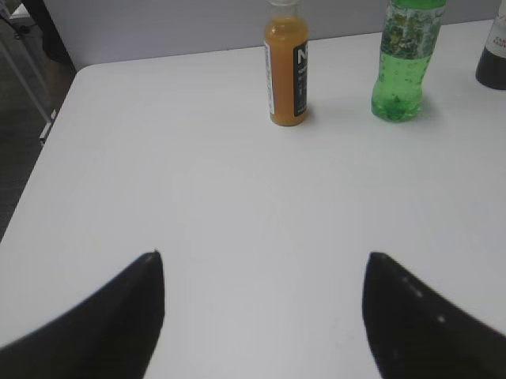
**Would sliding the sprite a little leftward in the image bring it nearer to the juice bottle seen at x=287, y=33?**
yes

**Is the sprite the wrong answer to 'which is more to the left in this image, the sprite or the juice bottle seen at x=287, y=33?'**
yes

